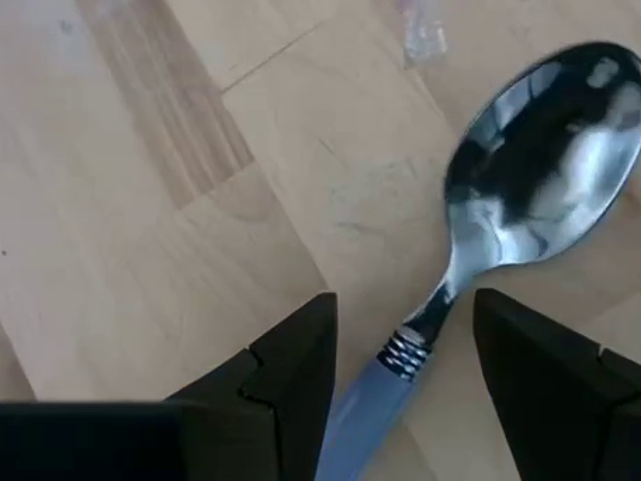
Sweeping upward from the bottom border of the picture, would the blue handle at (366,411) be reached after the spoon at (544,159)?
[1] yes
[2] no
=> 2
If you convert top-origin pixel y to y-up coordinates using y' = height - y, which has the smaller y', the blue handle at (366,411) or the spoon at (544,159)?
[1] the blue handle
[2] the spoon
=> 1
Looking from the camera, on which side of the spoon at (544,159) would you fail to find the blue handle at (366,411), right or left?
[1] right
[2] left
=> 1
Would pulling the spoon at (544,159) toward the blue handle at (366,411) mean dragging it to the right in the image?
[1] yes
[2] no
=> 2
